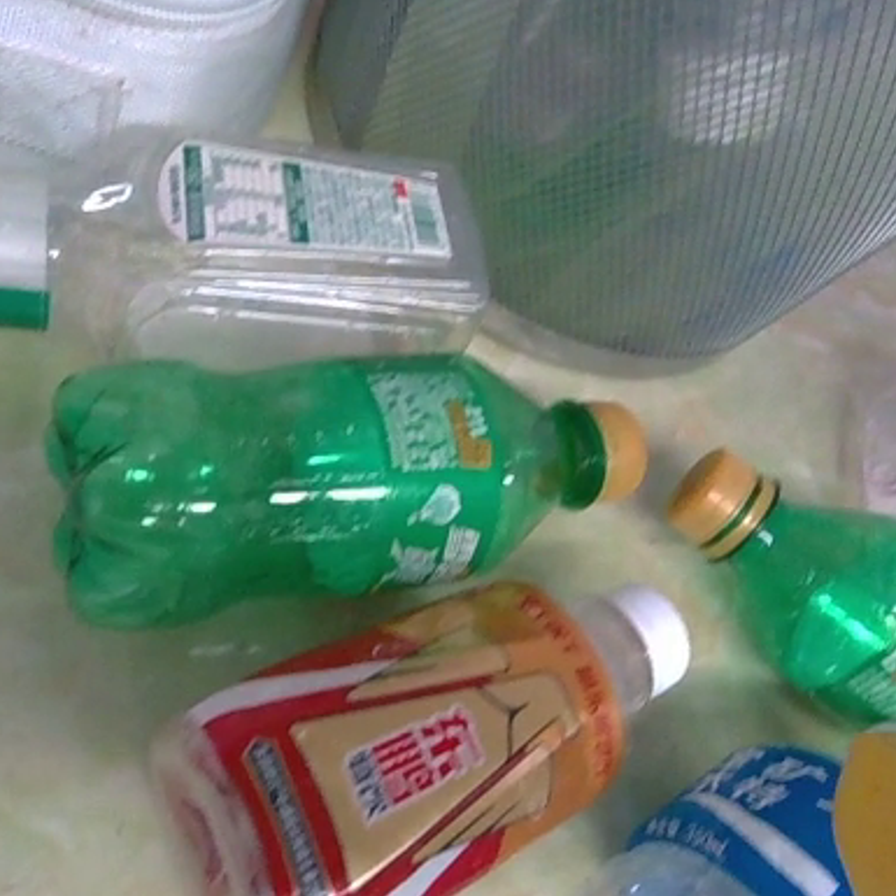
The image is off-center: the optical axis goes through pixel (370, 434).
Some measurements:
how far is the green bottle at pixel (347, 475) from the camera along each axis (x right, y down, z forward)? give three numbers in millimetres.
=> (-5, 9, 205)
